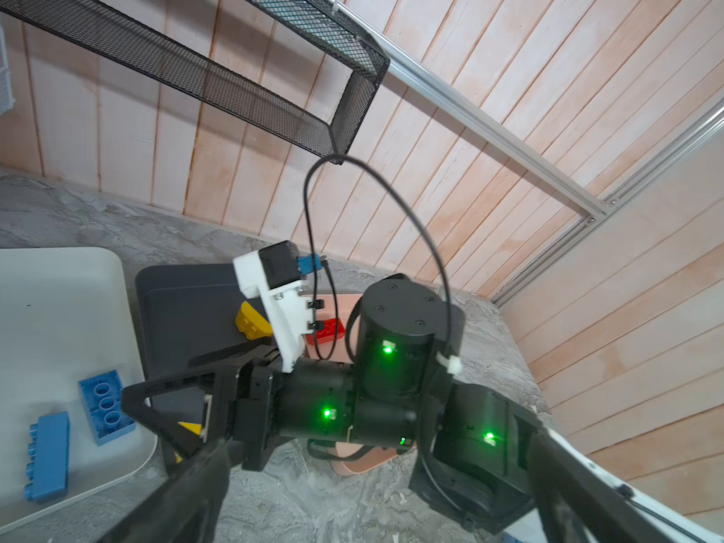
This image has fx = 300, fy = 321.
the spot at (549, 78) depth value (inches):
21.6
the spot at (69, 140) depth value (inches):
19.0
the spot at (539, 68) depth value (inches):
21.0
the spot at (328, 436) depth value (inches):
9.0
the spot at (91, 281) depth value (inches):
16.4
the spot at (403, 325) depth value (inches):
7.4
